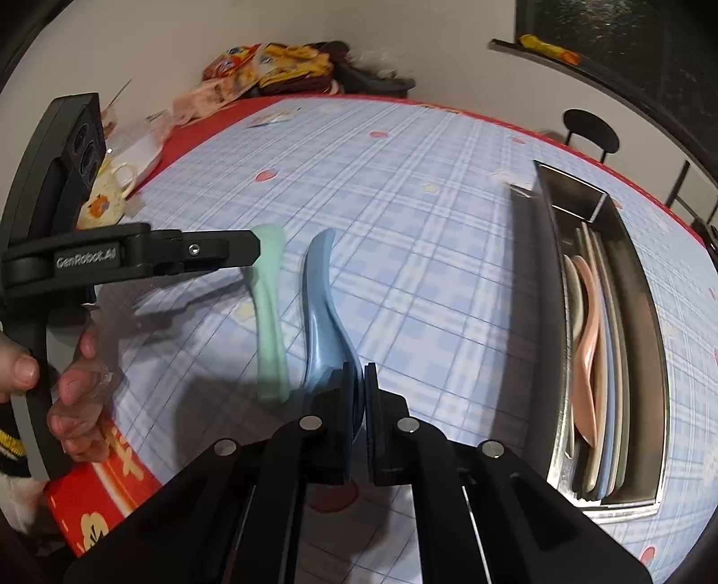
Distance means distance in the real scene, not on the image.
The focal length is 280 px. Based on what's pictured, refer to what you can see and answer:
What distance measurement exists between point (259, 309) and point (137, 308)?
0.396 feet

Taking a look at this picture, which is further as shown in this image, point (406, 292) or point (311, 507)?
point (406, 292)

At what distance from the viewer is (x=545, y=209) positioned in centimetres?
16.4

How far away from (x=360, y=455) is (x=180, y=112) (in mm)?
847

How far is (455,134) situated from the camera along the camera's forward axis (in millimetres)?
327

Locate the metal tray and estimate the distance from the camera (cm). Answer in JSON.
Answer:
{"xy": [552, 315], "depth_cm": 12.6}

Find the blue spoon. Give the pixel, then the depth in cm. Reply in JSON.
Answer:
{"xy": [321, 310], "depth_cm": 15.4}

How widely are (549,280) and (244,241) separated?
0.592ft

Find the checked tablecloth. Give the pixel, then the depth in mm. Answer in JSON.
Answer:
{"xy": [426, 252], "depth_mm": 190}

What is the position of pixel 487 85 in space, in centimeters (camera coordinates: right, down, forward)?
(53.7, -87.9, 78.9)

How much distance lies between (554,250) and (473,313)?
2.67 inches

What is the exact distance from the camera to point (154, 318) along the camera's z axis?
16.9cm

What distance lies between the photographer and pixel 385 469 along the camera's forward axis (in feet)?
0.204

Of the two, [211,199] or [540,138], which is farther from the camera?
[540,138]

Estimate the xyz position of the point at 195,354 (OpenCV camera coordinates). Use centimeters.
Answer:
(-10.2, 3.5, 15.2)

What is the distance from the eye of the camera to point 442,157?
0.280 metres

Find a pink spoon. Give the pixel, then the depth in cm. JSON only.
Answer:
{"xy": [590, 342], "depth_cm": 11.9}

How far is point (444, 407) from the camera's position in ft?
0.421

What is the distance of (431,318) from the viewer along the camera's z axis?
0.159 metres

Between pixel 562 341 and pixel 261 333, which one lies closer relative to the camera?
pixel 562 341

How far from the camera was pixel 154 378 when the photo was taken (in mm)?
141
